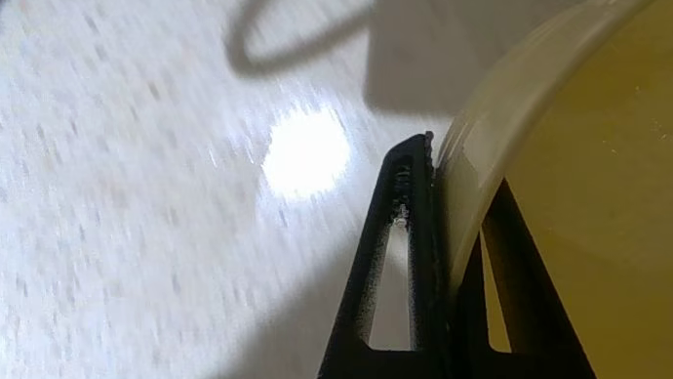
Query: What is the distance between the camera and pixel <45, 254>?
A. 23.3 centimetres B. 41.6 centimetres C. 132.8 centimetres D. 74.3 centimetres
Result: A
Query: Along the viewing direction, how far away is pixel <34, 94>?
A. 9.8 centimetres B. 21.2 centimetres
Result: B
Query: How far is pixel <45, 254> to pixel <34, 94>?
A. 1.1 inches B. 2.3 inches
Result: B
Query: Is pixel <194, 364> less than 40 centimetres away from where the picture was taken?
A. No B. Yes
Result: B
